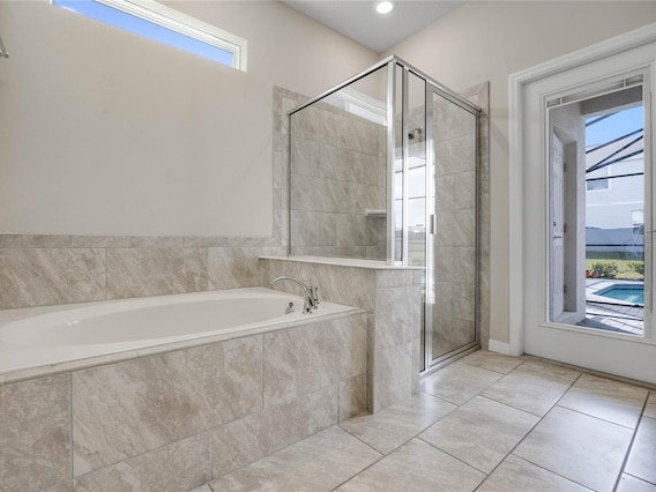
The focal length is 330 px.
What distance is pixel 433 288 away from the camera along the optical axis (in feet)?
8.01

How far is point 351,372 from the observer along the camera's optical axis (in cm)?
168

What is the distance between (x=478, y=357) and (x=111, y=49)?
10.7 ft

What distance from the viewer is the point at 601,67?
7.27ft

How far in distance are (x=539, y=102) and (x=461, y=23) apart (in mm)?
1009

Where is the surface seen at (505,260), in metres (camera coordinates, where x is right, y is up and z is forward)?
(1.37, -0.11, 2.60)

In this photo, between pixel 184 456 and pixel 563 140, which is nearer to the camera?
pixel 184 456

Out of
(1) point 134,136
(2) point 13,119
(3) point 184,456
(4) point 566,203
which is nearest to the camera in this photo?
(3) point 184,456

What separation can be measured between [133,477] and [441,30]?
372cm

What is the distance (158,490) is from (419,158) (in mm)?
2191

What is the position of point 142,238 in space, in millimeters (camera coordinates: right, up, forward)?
(-1199, 49, 2048)

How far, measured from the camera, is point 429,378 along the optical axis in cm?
216

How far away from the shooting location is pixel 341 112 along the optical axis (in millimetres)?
2813

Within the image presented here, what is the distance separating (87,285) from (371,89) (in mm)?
2213

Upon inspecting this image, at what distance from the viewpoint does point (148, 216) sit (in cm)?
207

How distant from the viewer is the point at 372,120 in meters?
2.38

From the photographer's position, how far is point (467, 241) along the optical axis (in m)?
2.71

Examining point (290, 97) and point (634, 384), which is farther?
point (290, 97)

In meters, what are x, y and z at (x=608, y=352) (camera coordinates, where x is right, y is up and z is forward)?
(1.81, -0.69, 2.21)

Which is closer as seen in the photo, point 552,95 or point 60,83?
point 60,83

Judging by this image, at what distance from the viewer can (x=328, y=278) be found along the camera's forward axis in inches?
78.1

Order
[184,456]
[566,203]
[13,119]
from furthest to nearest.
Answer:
[566,203] → [13,119] → [184,456]

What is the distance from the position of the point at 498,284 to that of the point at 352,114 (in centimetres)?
181
